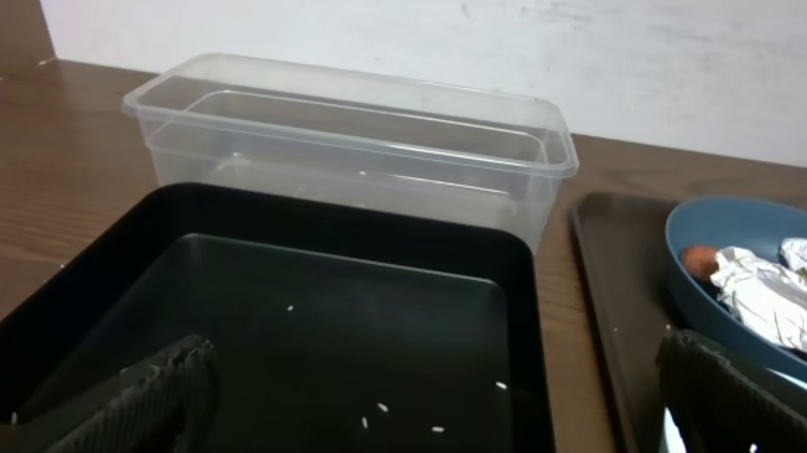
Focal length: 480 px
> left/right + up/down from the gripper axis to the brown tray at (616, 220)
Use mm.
Move 170 millimetres to the right and 152 millimetres down.
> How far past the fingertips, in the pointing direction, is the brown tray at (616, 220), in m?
0.321 metres ahead.
